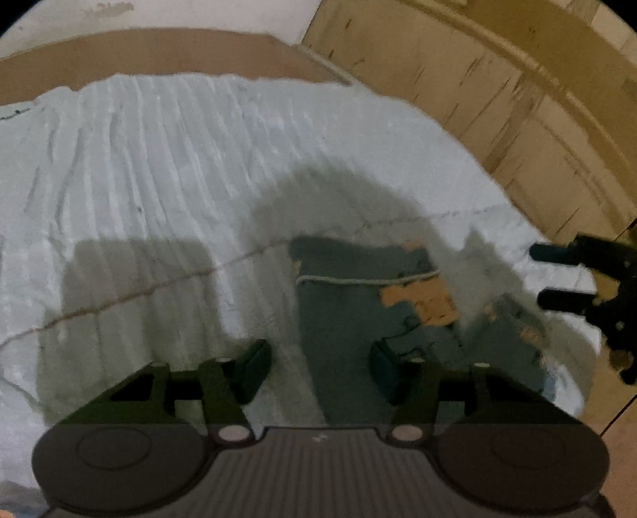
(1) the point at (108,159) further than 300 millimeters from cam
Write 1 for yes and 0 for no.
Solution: 0
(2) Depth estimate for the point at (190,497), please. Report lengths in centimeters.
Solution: Roughly 4 centimeters from the viewpoint.
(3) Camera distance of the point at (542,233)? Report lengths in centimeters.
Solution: The point at (542,233) sits about 58 centimeters away.
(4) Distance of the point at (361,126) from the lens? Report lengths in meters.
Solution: The depth is 0.35 meters.
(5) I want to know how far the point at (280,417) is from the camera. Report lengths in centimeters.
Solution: 12 centimeters or so.
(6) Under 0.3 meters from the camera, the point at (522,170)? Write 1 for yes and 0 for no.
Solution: 0
